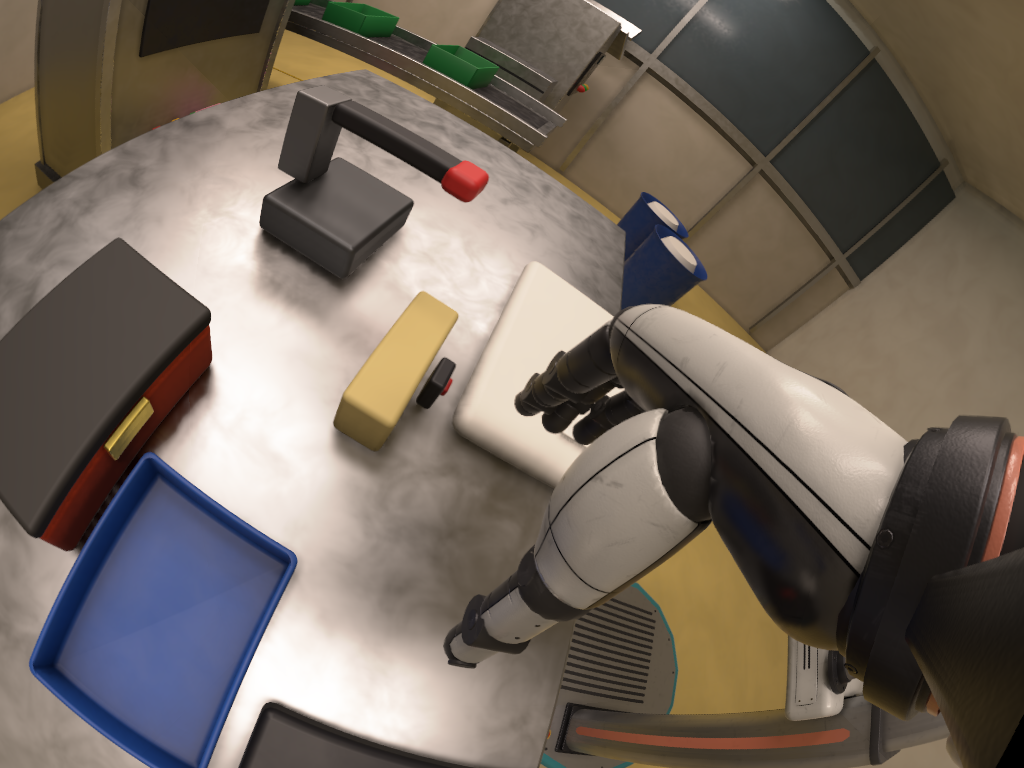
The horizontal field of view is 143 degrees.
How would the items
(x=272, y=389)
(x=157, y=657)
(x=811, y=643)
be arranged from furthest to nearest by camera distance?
(x=272, y=389), (x=157, y=657), (x=811, y=643)

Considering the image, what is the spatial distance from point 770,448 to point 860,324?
438.3cm

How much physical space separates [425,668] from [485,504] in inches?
6.57

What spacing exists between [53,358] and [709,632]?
7.087 feet

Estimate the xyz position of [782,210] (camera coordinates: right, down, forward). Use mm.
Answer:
(2494, -1600, 2982)

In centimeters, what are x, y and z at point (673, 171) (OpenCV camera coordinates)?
(142.5, -187.5, 310.1)

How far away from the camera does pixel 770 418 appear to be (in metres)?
0.077

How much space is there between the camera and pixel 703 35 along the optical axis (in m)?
2.165

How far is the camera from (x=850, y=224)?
2765 millimetres

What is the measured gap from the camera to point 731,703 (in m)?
1.324

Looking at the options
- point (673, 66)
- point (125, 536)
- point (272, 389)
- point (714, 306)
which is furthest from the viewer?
point (714, 306)

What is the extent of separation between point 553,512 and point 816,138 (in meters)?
4.077

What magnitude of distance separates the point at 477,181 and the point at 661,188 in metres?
3.539

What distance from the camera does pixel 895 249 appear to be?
269.2 cm

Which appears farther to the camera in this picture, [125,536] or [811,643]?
[125,536]

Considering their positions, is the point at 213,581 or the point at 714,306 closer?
the point at 213,581

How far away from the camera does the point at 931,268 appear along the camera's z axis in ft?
7.319

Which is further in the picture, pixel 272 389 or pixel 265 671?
pixel 272 389

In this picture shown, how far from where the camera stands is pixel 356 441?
0.347 m

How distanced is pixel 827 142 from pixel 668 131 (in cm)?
148.7

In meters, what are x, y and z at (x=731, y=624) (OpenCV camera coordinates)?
(1.090, 1.194, 1.594)

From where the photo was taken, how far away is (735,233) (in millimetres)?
3302

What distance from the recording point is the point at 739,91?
2.397 meters
